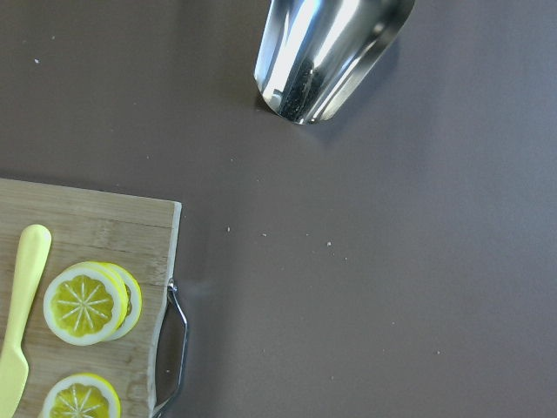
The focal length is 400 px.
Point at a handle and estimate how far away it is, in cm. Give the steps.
Position in the image: (36, 239)
Edges: (9, 343), (39, 224)
Apparent size = sqrt((39 - 9)**2 + (343 - 224)**2) = 123 px
Physical size ~ 9.3 cm
Distance = focal length * physical size / apparent size = 400 * 9.3 / 123 = 30.2 cm
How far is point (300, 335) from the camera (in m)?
0.325
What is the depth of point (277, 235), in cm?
32.5
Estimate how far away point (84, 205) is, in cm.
31.1
